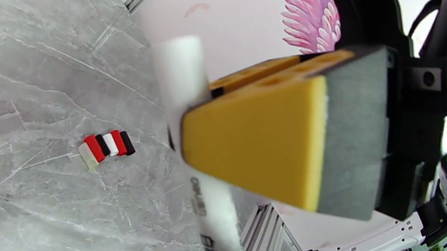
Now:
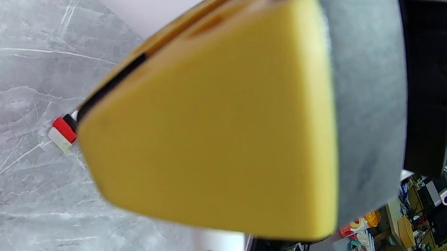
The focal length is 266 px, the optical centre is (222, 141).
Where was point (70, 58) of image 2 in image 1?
[108, 81]
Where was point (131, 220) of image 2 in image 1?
[138, 248]
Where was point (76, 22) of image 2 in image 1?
[119, 46]
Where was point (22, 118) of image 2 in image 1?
[56, 123]
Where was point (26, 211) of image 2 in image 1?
[43, 212]
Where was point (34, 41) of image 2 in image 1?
[79, 52]
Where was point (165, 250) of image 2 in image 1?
out of view
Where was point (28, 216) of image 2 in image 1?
[44, 217]
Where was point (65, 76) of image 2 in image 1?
[102, 97]
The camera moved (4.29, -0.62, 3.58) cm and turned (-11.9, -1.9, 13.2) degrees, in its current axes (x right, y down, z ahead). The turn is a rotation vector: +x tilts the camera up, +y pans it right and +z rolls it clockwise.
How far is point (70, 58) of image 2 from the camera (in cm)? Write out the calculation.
In image 1: (108, 81)
Lens distortion: too large to triangulate
Depth by eye ≈ 39.0 cm
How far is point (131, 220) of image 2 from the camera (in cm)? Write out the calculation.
In image 1: (138, 248)
Lens distortion: too large to triangulate
Depth by eye ≈ 31.4 cm
